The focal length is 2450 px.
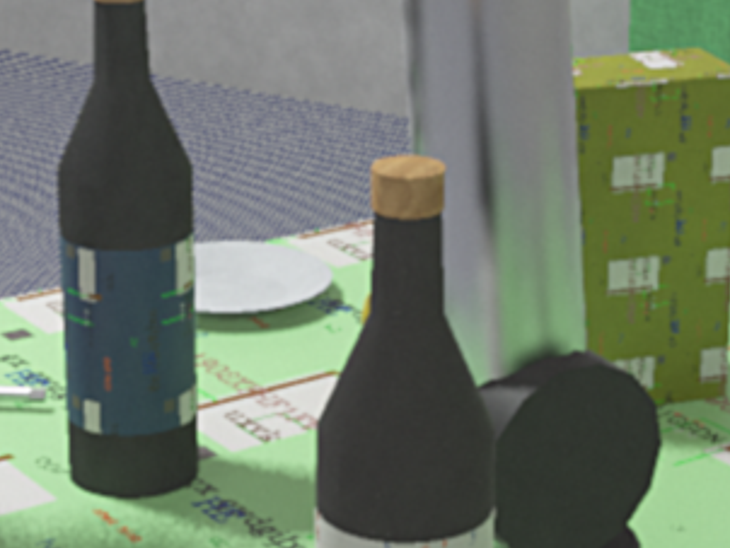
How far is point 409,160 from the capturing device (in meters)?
1.00

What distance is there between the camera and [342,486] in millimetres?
1014

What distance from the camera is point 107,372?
4.505 feet

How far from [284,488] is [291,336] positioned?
0.24 m

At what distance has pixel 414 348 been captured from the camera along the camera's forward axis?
1001 mm

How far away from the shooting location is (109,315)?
1.36 metres

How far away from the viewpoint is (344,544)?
1.02 meters

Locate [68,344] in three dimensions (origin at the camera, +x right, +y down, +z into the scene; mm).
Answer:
(-167, 40, 1386)

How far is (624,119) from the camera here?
145.4cm

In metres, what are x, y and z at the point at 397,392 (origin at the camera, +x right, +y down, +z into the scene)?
(0.013, 0.048, 1.000)

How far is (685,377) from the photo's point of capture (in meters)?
1.53

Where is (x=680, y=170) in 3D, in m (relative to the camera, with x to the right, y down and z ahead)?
(0.190, -0.063, 1.477)

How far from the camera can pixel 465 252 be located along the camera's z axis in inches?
46.40
